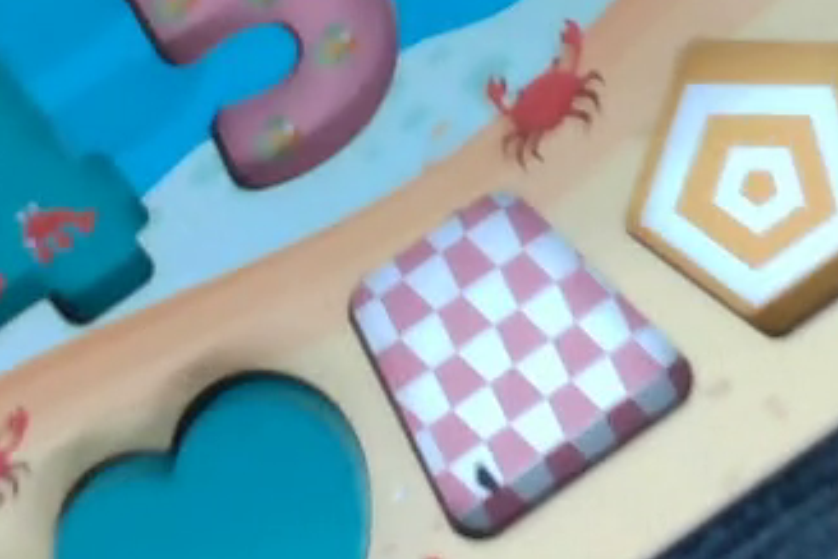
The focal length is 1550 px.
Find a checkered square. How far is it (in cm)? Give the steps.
Pixel: (519, 368)
Endpoints: (426, 237), (587, 467)
Size in pixels = √((587 − 426)² + (467 − 237)²) = 281 px
Real size ≈ 3.4 cm
Distance from the camera = focal length × real size ÷ size in pixels = 1550 × 3.4 ÷ 281 = 18.8 cm
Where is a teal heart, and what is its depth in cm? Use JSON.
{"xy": [208, 552], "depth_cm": 17.8}
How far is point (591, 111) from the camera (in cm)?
18.2
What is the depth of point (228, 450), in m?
0.177
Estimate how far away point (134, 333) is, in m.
0.182
